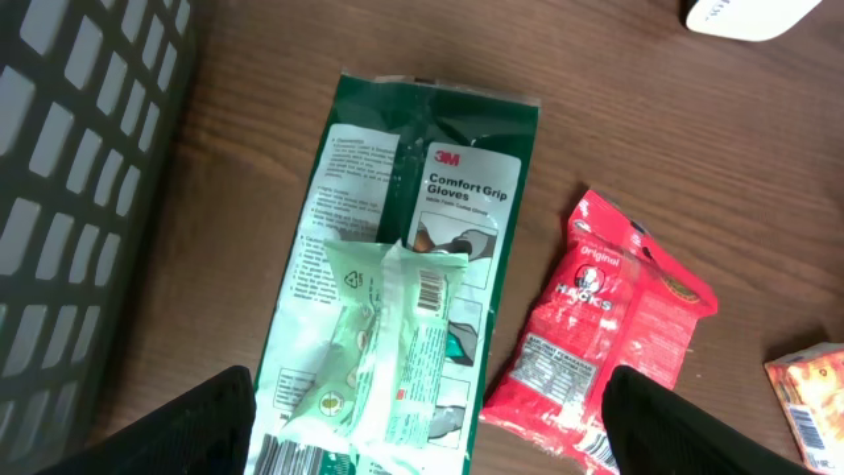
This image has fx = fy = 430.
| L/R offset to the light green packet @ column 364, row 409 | 3.0 centimetres to the left |
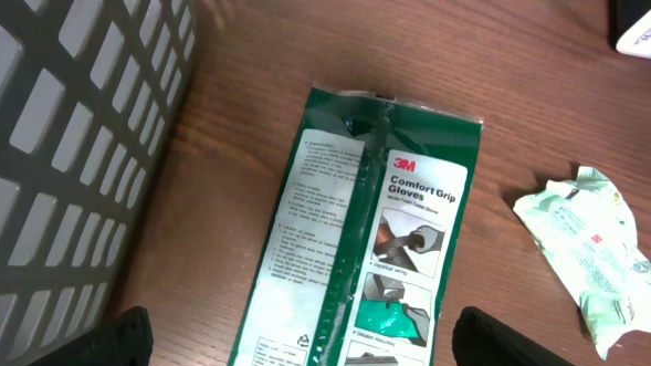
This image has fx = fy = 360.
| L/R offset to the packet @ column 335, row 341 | 2.5 centimetres to the right |
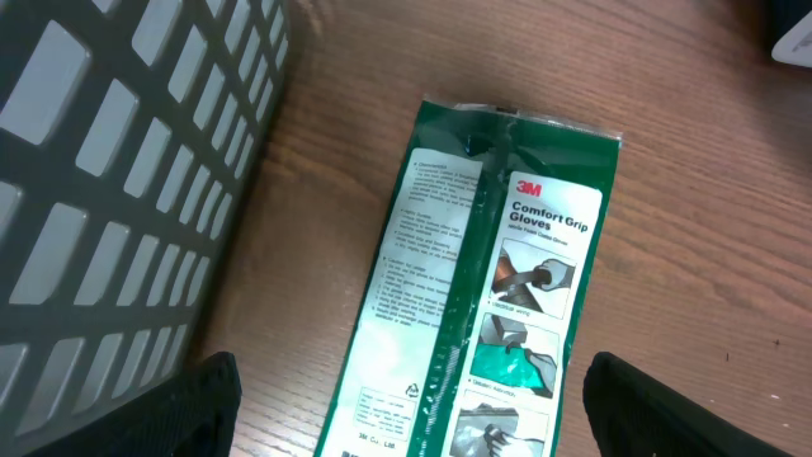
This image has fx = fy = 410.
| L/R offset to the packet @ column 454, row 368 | 2.8 centimetres to the right |
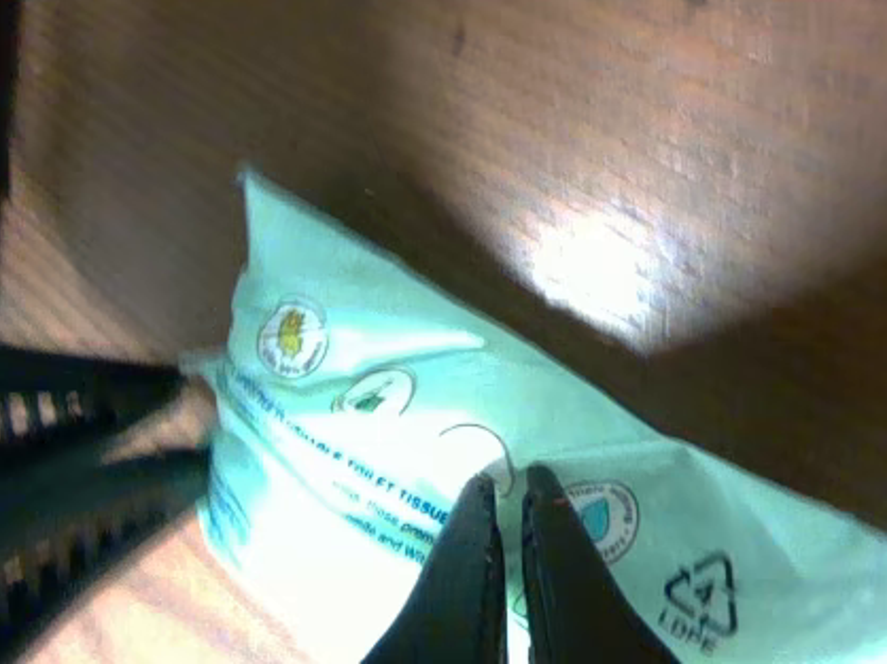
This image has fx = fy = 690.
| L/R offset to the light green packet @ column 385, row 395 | 1.8 centimetres to the left |
